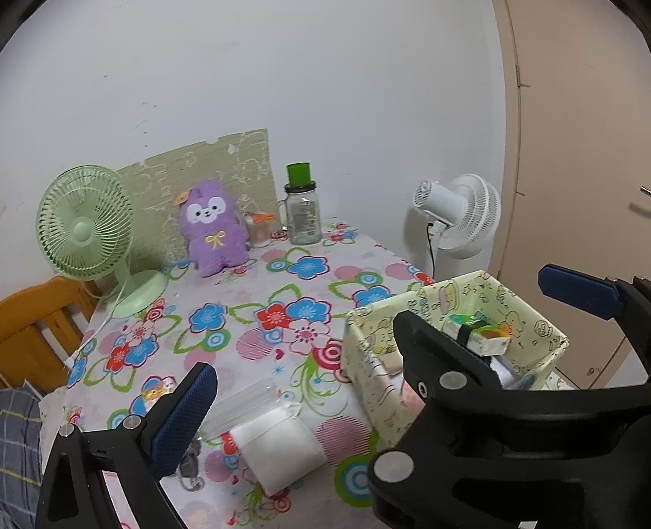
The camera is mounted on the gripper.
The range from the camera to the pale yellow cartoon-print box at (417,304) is 28.7 centimeters.
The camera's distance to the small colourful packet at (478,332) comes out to 26.3 centimeters.
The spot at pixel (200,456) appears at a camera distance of 22.0 centimeters.
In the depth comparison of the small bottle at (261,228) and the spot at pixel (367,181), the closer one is the small bottle at (261,228).
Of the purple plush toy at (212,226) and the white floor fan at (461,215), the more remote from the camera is the white floor fan.
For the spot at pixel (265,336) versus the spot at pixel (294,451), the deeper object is the spot at pixel (265,336).
